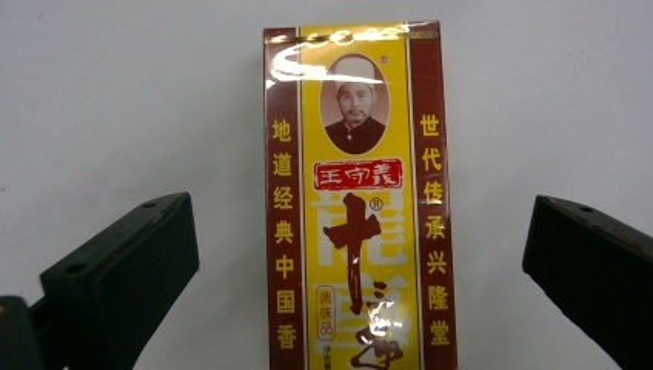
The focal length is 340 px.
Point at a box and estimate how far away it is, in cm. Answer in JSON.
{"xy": [361, 262], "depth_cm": 10.6}
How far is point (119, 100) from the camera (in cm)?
13.8
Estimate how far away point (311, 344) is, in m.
0.106
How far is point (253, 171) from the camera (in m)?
0.135
